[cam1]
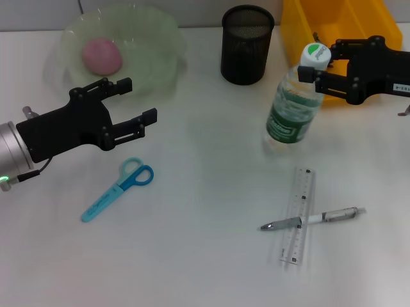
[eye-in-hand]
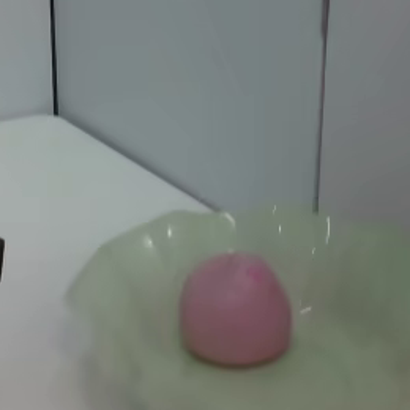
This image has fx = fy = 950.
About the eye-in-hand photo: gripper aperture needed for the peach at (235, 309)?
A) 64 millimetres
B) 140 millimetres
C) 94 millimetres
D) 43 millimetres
A) 64 millimetres
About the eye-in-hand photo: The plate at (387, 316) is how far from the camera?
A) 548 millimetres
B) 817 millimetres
A) 548 millimetres
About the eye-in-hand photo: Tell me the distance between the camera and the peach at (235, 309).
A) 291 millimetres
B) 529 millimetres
B) 529 millimetres
